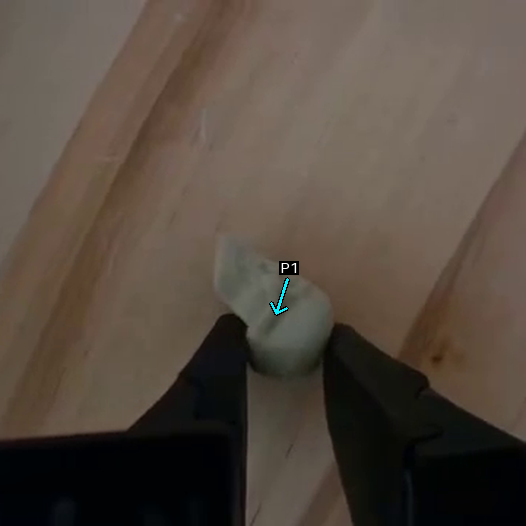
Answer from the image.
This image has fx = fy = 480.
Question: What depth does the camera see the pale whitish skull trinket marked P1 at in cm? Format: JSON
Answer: {"result_cm": 9.7}

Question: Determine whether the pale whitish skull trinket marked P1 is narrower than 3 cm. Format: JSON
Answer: {"result": true}

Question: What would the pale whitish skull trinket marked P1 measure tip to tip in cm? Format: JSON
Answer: {"result_cm": 3.3}

